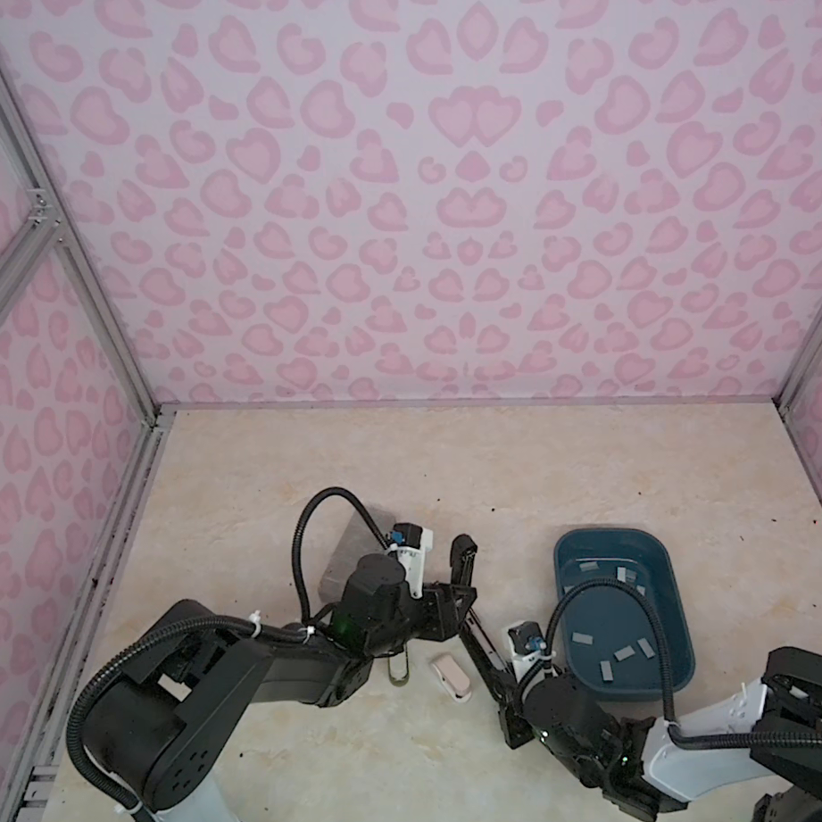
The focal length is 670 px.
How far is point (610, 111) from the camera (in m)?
0.89
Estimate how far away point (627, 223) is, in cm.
100.6
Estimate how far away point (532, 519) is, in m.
1.07
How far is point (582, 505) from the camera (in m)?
1.09
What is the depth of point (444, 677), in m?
0.88
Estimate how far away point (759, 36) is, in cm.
82.4
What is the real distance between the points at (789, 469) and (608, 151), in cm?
61.9
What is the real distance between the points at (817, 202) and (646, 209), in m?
0.25
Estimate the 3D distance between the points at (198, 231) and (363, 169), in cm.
26.9
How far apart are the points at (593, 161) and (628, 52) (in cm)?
13.9
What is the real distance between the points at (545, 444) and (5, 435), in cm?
82.0
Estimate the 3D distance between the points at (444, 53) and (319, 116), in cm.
18.1
